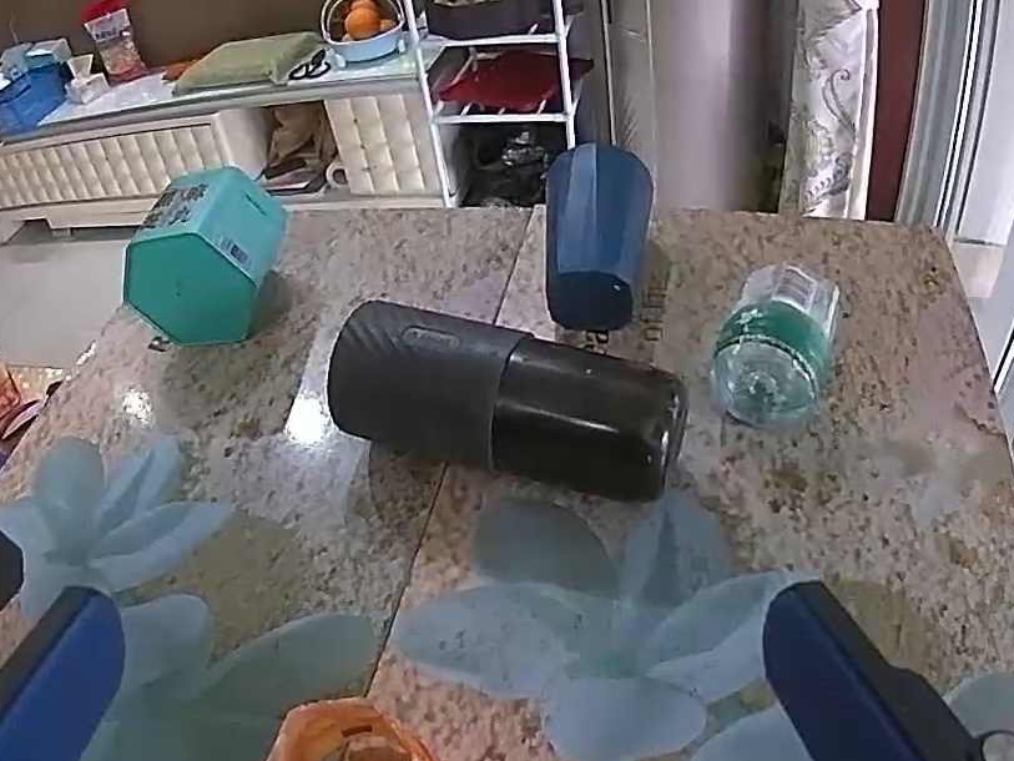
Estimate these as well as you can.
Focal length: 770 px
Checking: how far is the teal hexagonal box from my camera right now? Estimated at 0.488 meters.
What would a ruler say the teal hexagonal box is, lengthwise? I make the teal hexagonal box about 0.135 meters.
